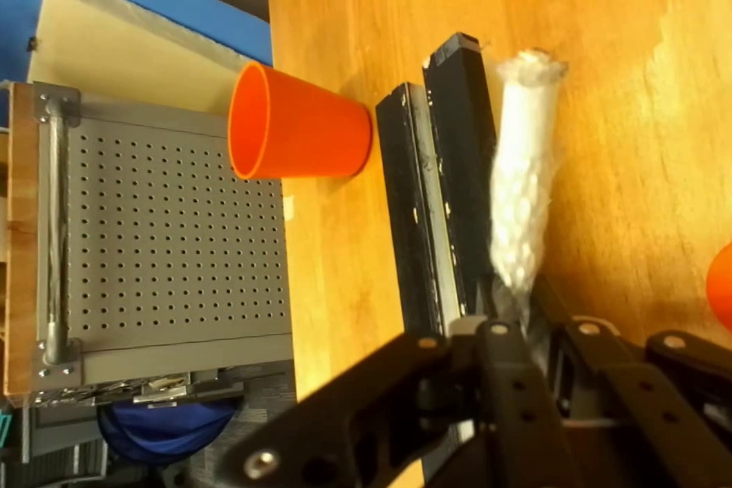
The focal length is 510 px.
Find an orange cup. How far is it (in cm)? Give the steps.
Pixel: (300, 128)
Edge pixels: (299, 79), (299, 176)
Span in the image = 176 - 79 = 97 px
Actual span ≈ 6.5 cm
Distance = focal length · actual span / span in the image = 510 · 6.5 / 97 = 34.2 cm
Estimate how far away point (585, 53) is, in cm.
23.2
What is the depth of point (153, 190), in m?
0.946
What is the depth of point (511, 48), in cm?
26.7
